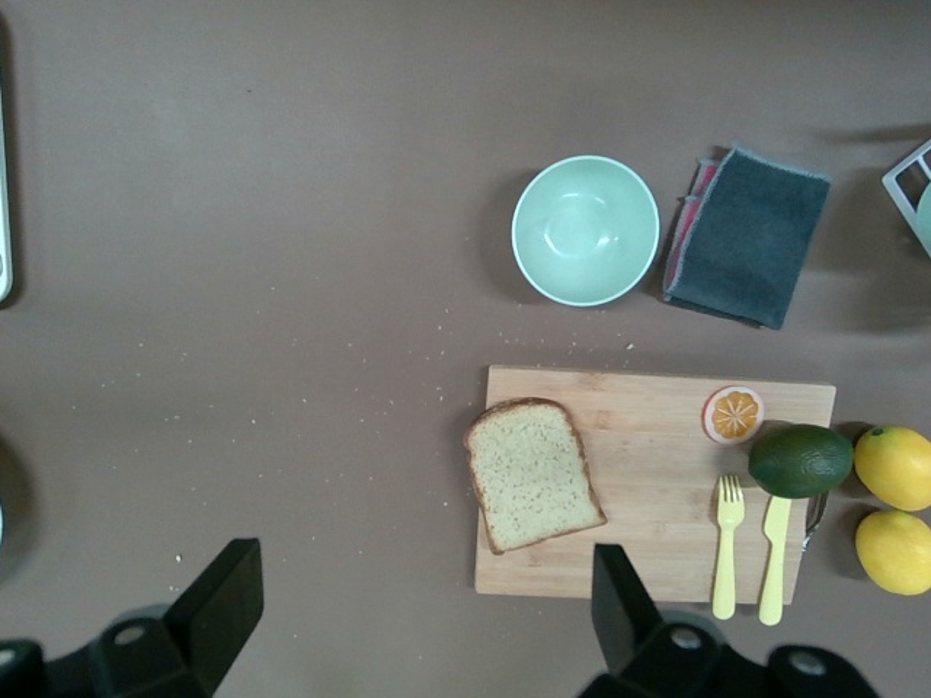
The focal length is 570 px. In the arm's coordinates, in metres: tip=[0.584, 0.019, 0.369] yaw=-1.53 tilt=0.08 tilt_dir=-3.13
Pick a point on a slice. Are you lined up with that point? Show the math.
Slice: at (528, 464)
Going straight down, the gripper lands at: (454, 339)
Offset right in the image ~ 0.067 m
Offset up in the image ~ -0.113 m
Image right, in the arm's axes = (cos(yaw), sin(yaw)) = (cos(-1.53), sin(-1.53)) = (0.041, -0.999)
Image up, in the arm's axes = (-sin(yaw), cos(yaw)) = (0.999, 0.041)
Move = offset right * image right + offset up * image up = 0.067 * (0.041, -0.999) + (-0.113) * (0.999, 0.041) = (-0.110, -0.072) m
Target = tip + move = (0.584, 0.019) + (-0.110, -0.072) = (0.474, -0.053) m
Distance to move = sqrt((-0.110)**2 + (-0.072)**2) = 0.131 m
Lined up (within 0.02 m)? 0.131 >= 0.02, so no
